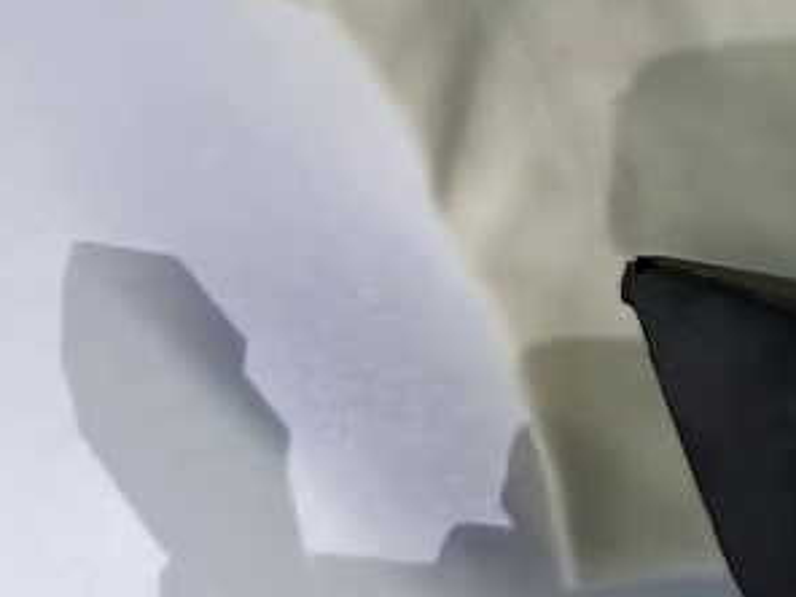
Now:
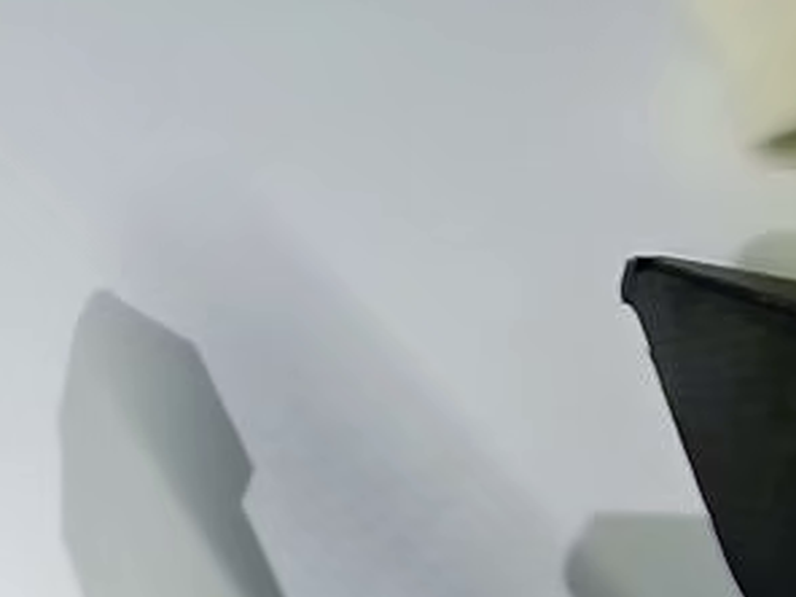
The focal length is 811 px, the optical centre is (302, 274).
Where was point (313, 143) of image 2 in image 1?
out of view
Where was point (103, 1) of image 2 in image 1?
out of view
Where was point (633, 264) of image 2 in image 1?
on the gripper
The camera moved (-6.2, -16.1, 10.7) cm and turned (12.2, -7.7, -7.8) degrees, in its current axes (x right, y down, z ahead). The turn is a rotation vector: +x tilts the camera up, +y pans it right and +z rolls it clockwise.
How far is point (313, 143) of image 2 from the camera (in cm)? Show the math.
Match in image 1: out of view, so can't triangulate
Depth ≈ 15.1 cm
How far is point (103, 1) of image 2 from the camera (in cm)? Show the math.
Match in image 1: out of view, so can't triangulate
Depth ≈ 18.0 cm
